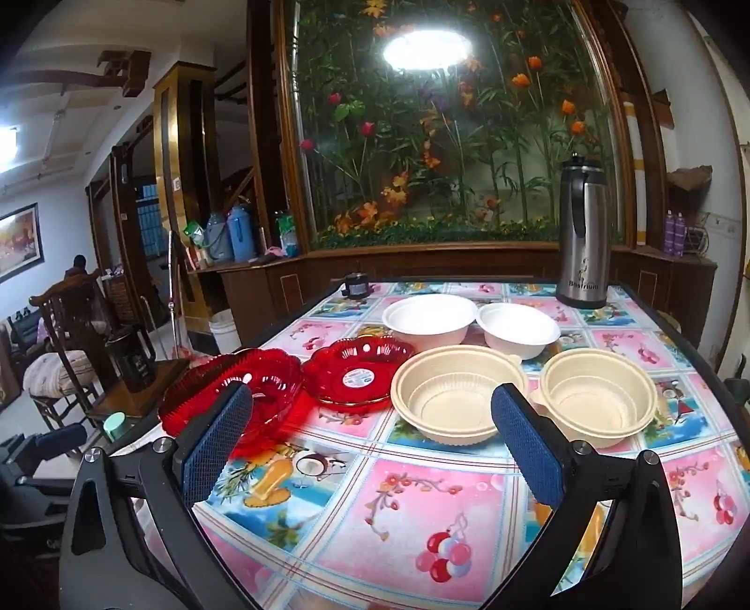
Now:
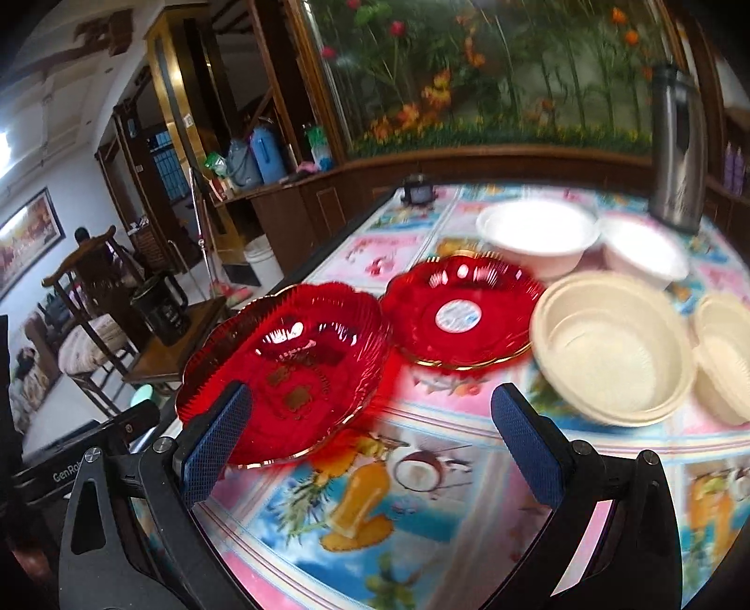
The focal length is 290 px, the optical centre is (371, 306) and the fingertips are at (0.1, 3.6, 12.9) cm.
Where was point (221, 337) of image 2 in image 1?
[194, 376]
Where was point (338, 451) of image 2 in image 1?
[263, 451]
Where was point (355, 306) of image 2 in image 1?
[287, 366]
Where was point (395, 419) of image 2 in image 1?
[302, 435]
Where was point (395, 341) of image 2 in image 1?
[309, 389]
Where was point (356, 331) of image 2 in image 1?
[286, 382]
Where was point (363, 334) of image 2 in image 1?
[289, 384]
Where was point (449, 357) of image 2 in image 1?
[345, 402]
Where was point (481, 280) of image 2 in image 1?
[380, 354]
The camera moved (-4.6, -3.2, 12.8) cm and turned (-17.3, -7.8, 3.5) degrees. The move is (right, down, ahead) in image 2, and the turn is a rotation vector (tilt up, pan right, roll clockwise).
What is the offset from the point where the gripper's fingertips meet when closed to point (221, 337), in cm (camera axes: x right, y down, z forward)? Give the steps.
In image 1: (194, 376)
Lens distortion: too large to triangulate
Depth by eye ≈ 26.9 cm
Right of the camera ≈ -15.5 cm
Down from the camera ≈ 3.1 cm
From the fingertips = (right, down, depth) − fingertips = (-15.5, 3.1, 26.9) − (0.1, 3.6, 12.9) = (-15.6, -0.5, 14.0) cm
Between the fingers? no
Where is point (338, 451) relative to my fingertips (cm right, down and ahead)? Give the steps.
In image 1: (263, 451)
Lens distortion: too large to triangulate
Depth by eye ≈ 19.2 cm
Right of the camera ≈ -2.4 cm
Down from the camera ≈ 10.5 cm
From the fingertips = (right, down, depth) − fingertips = (-2.4, 10.5, 19.2) − (0.1, 3.6, 12.9) = (-2.5, 6.9, 6.3) cm
Between the fingers? no
